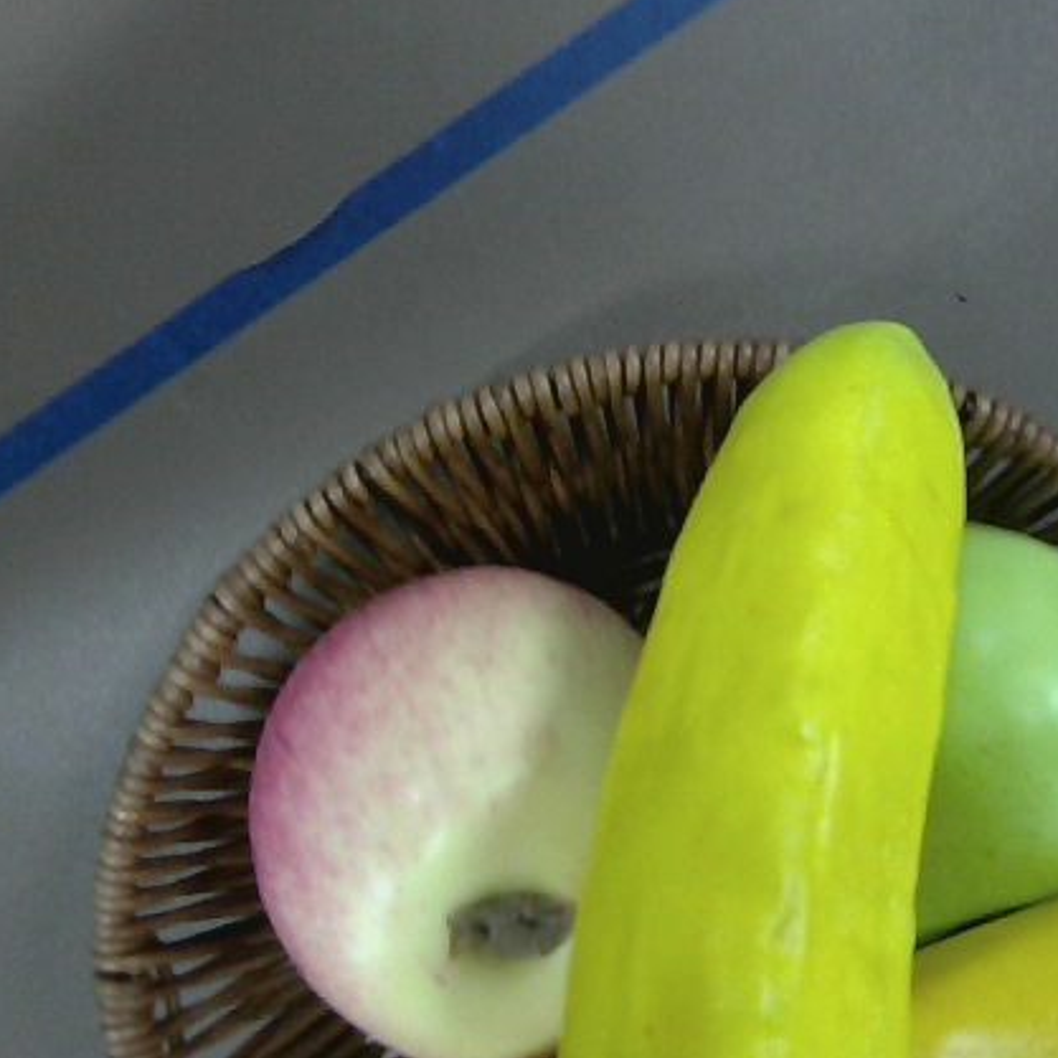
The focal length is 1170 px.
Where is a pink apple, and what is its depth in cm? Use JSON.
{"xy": [432, 749], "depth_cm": 17.5}
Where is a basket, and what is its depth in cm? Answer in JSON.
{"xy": [561, 470], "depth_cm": 22.2}
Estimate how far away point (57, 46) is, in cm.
22.9
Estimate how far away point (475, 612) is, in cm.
18.6
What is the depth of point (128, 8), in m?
0.229
